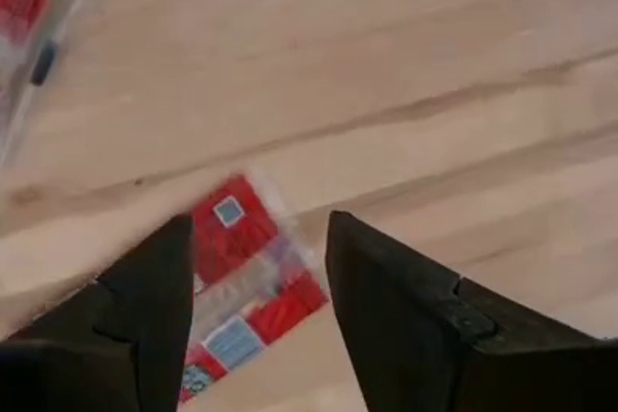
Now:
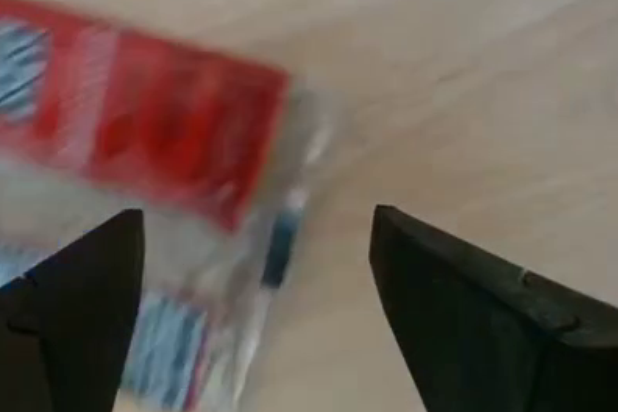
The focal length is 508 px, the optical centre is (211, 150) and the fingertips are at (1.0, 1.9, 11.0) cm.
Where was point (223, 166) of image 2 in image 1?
[19, 7]
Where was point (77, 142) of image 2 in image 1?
out of view
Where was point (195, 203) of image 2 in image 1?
out of view
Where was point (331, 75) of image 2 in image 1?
out of view
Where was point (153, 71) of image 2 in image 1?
out of view
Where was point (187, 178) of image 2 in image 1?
out of view
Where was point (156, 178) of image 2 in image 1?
out of view
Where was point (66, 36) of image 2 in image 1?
out of view
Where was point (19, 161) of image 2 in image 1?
out of view
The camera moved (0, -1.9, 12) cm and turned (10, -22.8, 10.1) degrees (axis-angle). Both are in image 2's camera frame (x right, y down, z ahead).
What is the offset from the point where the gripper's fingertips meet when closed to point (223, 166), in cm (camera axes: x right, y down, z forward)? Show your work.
Match in image 1: (19, 7)
Lens distortion: small
Without the rotation = (19, 7) rotated by (-10, 22.8, -10.1) degrees = (219, 121)
Shift in y = 121 - 166 = -45 px
Pixels from centre = 121 - 150 = -29 px
Depth = (focal length * move down - pixels from centre * move ahead) / shift = (508 * (-1.9) - (-29) * 12) / (-45) = (-965.2 - (-348)) / (-45) = -617.2 / (-45) = 13.7 cm
Right of the camera = (x - centre x) * depth / focal length = (223 - 211) * 13.7 / 508 = 0.3 cm
Down from the camera = (y - centre y) * depth / focal length = (166 - 150) * 13.7 / 508 = 0.4 cm
From the fingertips = (right, down, depth) - fingertips = (0.3, 0.4, 13.7) - (1.0, 1.9, 11.0) = (-0.7, -1.5, 2.7) cm
Between the fingers? no
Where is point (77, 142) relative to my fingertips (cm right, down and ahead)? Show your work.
Match in image 1: out of view, so can't triangulate
Depth by eye ≈ 13.4 cm
Right of the camera = (x - centre x) * depth / focal length = (77 - 211) * 13.4 / 508 = -3.5 cm
Down from the camera = (y - centre y) * depth / focal length = (142 - 150) * 13.4 / 508 = -0.2 cm
From the fingertips = (right, down, depth) - fingertips = (-3.5, -0.2, 13.4) - (1.0, 1.9, 11.0) = (-4.5, -2.1, 2.4) cm
Between the fingers? no
